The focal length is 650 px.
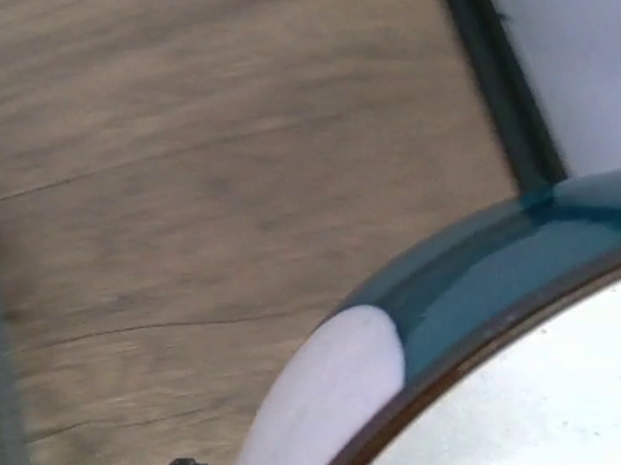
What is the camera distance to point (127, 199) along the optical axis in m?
0.334

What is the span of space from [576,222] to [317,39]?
0.314 meters

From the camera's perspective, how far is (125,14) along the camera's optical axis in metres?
0.360

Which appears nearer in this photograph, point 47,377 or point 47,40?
point 47,377

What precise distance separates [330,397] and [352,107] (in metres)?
0.301

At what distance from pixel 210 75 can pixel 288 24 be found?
0.176ft

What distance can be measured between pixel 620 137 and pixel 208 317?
0.228m

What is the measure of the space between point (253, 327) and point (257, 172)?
8.2 cm

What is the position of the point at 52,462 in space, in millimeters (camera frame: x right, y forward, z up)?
(-125, 298, -112)

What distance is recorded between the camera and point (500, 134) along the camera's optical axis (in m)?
0.370

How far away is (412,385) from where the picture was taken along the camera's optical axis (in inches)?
2.54

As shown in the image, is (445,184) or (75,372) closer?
(75,372)

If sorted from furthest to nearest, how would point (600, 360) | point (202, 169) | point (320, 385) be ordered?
point (202, 169) > point (600, 360) > point (320, 385)

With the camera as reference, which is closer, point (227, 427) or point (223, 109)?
point (227, 427)

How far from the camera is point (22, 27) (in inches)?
13.85

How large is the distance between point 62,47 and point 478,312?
342 mm

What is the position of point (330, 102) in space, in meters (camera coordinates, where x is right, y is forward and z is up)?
(0.010, 0.360, 0.070)

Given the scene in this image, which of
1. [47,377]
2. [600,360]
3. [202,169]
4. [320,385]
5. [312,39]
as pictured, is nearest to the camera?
[320,385]

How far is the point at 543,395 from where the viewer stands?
0.116 metres

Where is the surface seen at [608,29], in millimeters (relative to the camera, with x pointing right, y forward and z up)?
(145, 343, 99)

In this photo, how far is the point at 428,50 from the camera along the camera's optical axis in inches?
14.72

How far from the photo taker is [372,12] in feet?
1.234

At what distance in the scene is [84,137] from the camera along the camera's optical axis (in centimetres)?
34.0
